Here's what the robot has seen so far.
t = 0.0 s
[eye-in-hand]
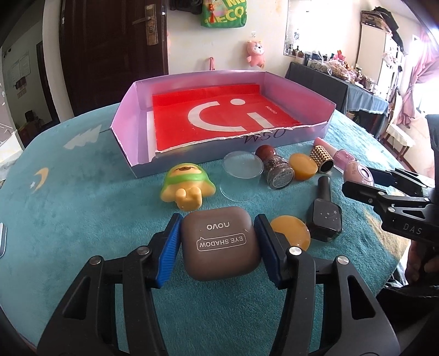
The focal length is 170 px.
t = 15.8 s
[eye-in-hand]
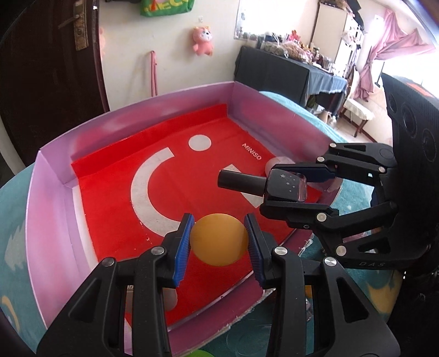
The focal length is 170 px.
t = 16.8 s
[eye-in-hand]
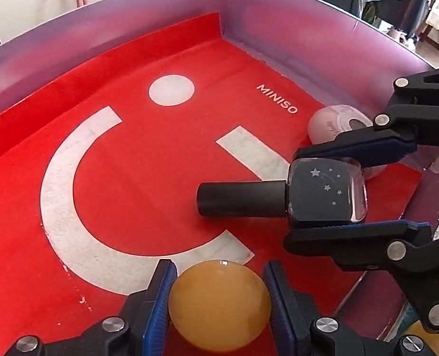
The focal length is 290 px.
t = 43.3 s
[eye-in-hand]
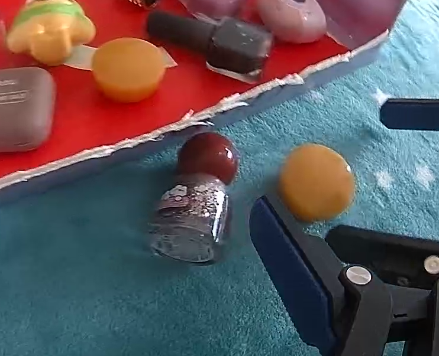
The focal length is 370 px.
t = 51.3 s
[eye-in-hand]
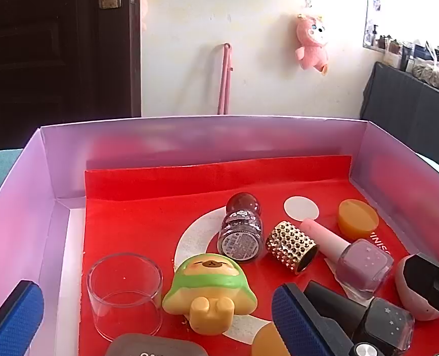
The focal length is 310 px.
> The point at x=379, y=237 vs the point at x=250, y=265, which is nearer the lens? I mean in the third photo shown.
The point at x=379, y=237
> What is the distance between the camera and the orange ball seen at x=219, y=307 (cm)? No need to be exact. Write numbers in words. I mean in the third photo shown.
Nine centimetres
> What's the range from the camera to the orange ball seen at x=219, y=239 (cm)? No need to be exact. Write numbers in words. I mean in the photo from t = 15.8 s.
Ten centimetres
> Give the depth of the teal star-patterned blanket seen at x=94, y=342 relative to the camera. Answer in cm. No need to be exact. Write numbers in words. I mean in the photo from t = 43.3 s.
Twelve centimetres
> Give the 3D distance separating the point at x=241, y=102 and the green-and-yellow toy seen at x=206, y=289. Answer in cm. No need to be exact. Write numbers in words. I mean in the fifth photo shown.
One hundred eighteen centimetres
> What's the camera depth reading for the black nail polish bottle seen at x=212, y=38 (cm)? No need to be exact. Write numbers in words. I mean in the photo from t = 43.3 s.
Nineteen centimetres
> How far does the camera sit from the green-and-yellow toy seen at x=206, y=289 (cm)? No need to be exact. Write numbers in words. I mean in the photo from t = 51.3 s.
Fourteen centimetres
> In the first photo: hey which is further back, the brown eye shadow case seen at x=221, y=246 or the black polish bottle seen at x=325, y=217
The black polish bottle
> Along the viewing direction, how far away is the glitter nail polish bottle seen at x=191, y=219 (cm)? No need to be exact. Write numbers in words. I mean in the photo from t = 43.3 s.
Thirteen centimetres
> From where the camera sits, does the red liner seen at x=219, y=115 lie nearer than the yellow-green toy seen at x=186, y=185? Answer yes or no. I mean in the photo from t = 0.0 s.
No
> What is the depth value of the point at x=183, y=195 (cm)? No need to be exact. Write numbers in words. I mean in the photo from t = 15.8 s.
Eighteen centimetres
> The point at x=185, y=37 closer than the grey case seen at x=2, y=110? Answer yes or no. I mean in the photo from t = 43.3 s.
No
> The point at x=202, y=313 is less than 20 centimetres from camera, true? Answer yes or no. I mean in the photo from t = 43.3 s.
Yes
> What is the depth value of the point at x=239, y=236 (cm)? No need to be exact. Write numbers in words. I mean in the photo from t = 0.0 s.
Ten centimetres
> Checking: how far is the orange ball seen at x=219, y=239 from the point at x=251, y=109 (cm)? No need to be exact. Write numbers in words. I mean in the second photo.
Twenty-two centimetres
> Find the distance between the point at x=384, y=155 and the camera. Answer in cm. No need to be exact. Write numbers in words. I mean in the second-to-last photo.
Twenty centimetres
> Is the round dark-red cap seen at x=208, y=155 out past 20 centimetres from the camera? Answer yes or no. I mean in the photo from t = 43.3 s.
No
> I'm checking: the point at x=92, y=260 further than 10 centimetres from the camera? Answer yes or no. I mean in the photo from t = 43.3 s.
Yes
